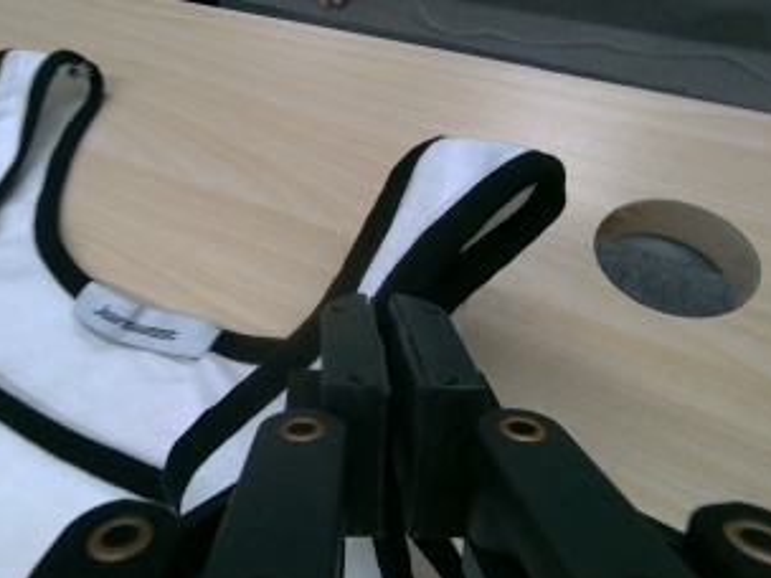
How wide does the label at (143, 323) measure? [inches] Answer in JSON. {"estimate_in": 0.6}
